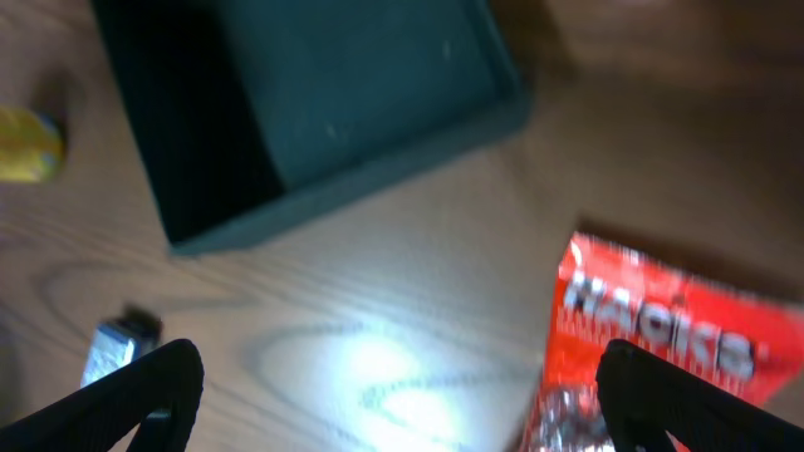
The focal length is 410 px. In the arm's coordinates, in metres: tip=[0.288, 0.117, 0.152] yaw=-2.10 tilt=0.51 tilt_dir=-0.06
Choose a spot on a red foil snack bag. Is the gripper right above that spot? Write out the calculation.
Red foil snack bag: pixel (705, 325)
Spot straight below the gripper: (463, 285)
Error right in the picture ≈ 0.121 m
Error up in the picture ≈ -0.014 m
Picture right, in the arm's axes = (cos(yaw), sin(yaw)) = (cos(-2.10), sin(-2.10)) = (-0.505, -0.863)
Picture up, in the arm's axes = (-sin(yaw), cos(yaw)) = (0.863, -0.505)
Move = error right * picture right + error up * picture up = 0.121 * (-0.505, -0.863) + (-0.014) * (0.863, -0.505) = (-0.073, -0.097) m
Target = tip + move = (0.288, 0.117) + (-0.073, -0.097) = (0.215, 0.020) m
Distance to move = sqrt((-0.073)^2 + (-0.097)^2) = 0.121 m
Lined up (within 0.02 m)? 0.121 >= 0.02, so no
